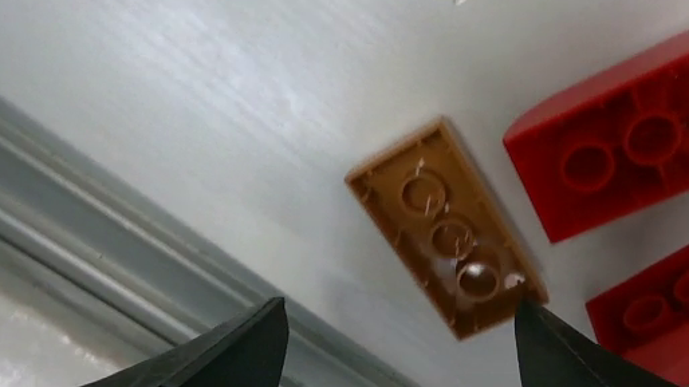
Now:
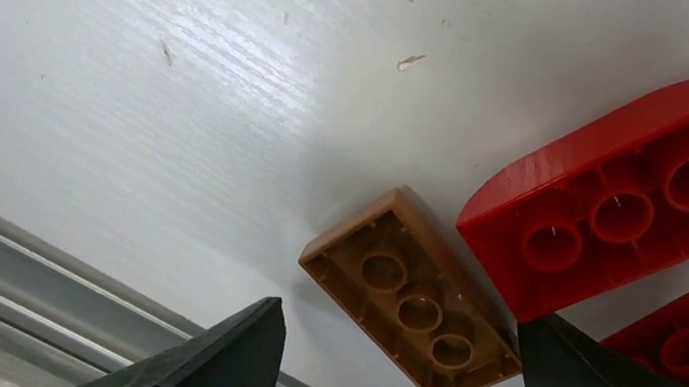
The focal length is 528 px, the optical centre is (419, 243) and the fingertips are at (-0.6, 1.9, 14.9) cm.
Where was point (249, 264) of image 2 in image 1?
[292, 185]
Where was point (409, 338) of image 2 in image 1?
[439, 266]
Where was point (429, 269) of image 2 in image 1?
[466, 194]
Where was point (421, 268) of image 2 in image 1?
[459, 192]
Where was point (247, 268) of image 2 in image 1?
[290, 190]
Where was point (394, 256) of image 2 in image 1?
[435, 179]
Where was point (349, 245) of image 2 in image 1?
[392, 167]
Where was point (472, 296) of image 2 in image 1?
[503, 223]
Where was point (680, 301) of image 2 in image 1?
out of view
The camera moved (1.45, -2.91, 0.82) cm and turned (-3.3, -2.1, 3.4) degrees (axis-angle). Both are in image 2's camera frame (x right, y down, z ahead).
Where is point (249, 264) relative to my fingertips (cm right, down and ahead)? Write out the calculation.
Same point in image 1: (292, 185)
Lens distortion: small
Without the rotation = (292, 185) rotated by (3.3, 2.1, -3.4) degrees = (307, 162)
Parallax in y = 162 - 264 = -102 px
Pixels from centre = 162 - 243 = -81 px
Depth = (focal length · move down - pixels from centre · move ahead) / parallax = (528 · (-2.91) - (-81) · 0.82) / (-102) = (-1536.48 - (-66.42)) / (-102) = -1470.06 / (-102) = 14.4 cm
Right of the camera = (x - centre x) · depth / focal length = (249 - 419) · 14.4 / 528 = -4.6 cm
Down from the camera = (y - centre y) · depth / focal length = (264 - 243) · 14.4 / 528 = 0.6 cm
Offset = (right, down, depth) - fingertips = (-4.6, 0.6, 14.4) - (-0.6, 1.9, 14.9) = (-4.0, -1.3, -0.5) cm
Between the fingers? maybe
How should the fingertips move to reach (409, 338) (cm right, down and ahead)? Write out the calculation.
Same point in image 1: (439, 266)
Lens distortion: small
Without the rotation = (439, 266) rotated by (3.3, 2.1, -3.4) degrees = (459, 234)
Parallax in y = 234 - 338 = -104 px
Pixels from centre = 234 - 243 = -9 px
Depth = (focal length · move down - pixels from centre · move ahead) / parallax = (528 · (-2.91) - (-9) · 0.82) / (-104) = (-1536.48 - (-7.38)) / (-104) = -1529.1 / (-104) = 14.7 cm
Right of the camera = (x - centre x) · depth / focal length = (409 - 419) · 14.7 / 528 = -0.3 cm
Down from the camera = (y - centre y) · depth / focal length = (338 - 243) · 14.7 / 528 = 2.6 cm
Offset = (right, down, depth) - fingertips = (-0.3, 2.6, 14.7) - (-0.6, 1.9, 14.9) = (0.3, 0.7, -0.2) cm
Between the fingers? yes
